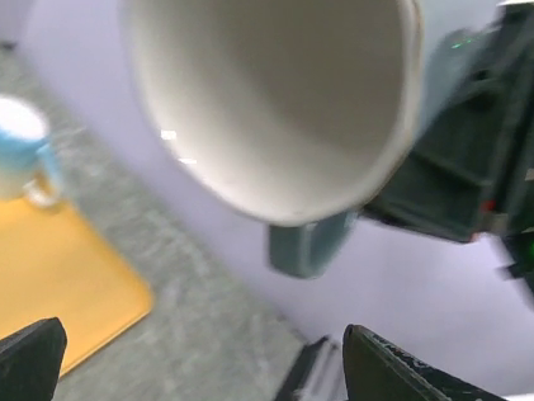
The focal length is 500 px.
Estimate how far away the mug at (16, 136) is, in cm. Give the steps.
Real size ~ 11.6 cm
Endpoints: (5, 200), (23, 100)
Apparent size = sqrt((23 - 5)**2 + (200 - 100)**2) = 102 px
Distance = focal length * real size / apparent size = 500 * 11.6 / 102 = 56.9 cm
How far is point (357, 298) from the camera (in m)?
0.766
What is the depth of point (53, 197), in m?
0.597
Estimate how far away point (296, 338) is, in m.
0.768
